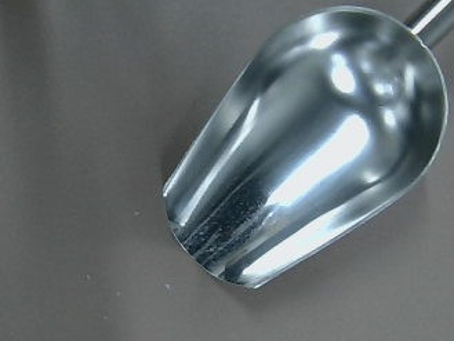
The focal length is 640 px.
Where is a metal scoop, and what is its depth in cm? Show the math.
Location: (307, 145)
Opposite edges: (283, 28), (436, 150)
Size in the image = √((436 - 283)² + (150 - 28)²) = 196 px
True size ≈ 9.2 cm
Distance from the camera = focal length × true size / size in the image = 640 × 9.2 / 196 = 30.0 cm
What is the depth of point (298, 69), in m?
0.314
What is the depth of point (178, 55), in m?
0.346
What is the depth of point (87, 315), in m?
0.349
